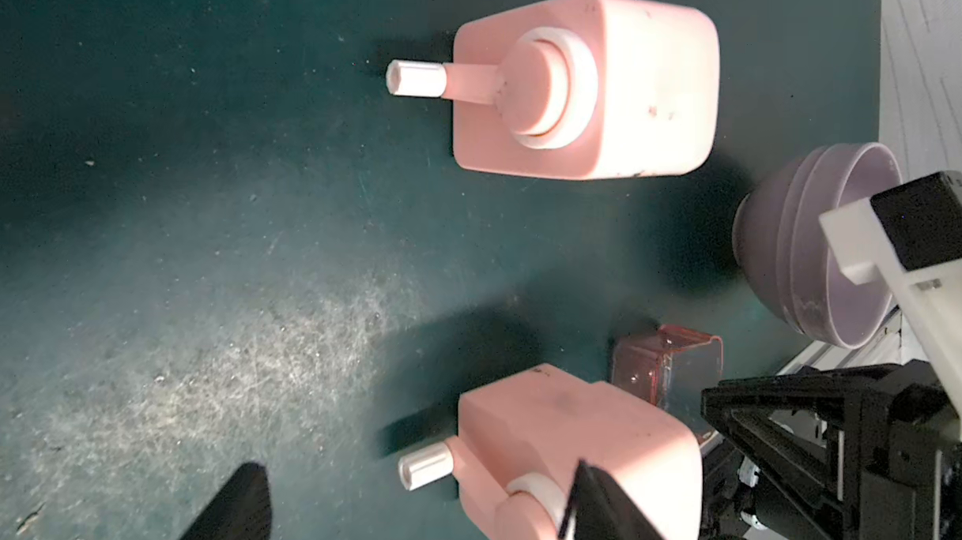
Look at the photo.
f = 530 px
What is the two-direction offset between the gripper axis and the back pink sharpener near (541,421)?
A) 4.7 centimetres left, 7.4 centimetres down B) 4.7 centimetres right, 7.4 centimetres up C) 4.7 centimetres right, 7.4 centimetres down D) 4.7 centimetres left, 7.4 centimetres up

C

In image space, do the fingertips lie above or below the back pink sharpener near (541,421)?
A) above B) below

B

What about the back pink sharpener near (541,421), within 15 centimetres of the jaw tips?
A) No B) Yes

B

